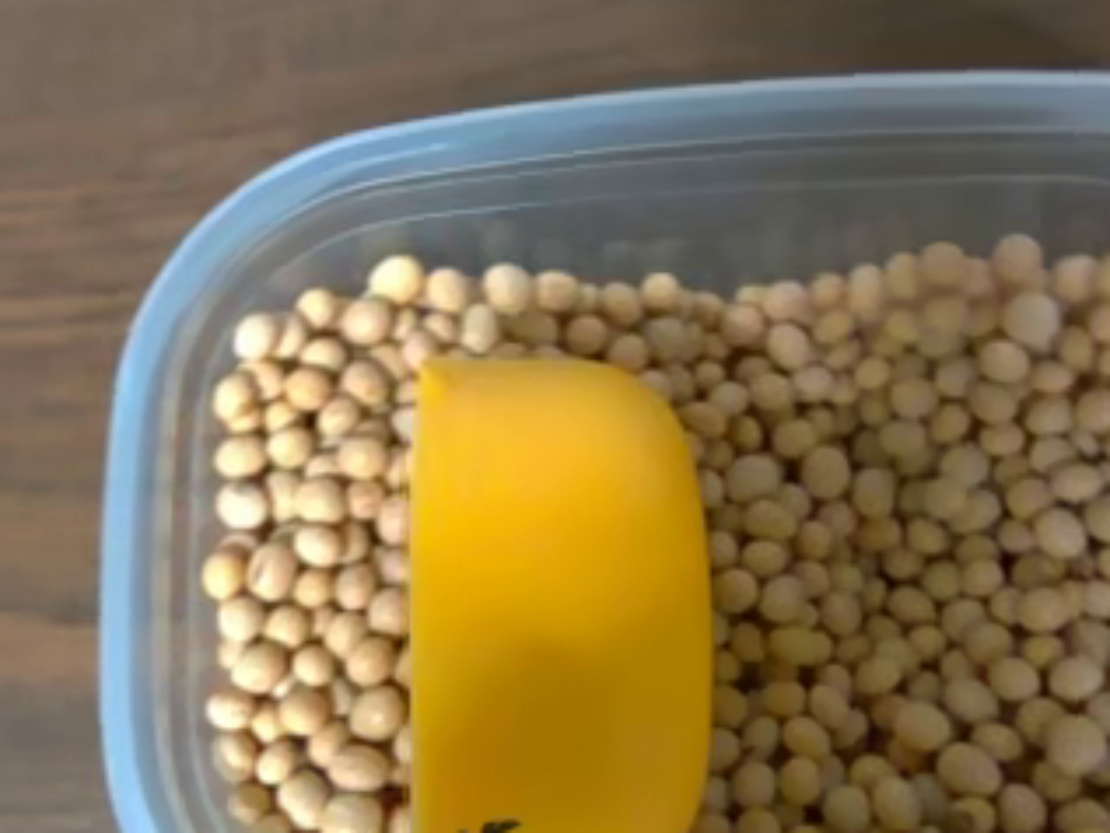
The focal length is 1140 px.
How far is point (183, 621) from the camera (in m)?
0.148
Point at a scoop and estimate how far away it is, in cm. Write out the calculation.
Pixel: (558, 621)
Endpoints: (411, 626), (709, 626)
Apparent size = 709 - 411 = 298 px
Real size ≈ 3.0 cm
Depth = focal length × real size / apparent size = 1140 × 3.0 / 298 = 11.5 cm
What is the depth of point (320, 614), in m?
0.154
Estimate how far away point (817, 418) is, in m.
0.165
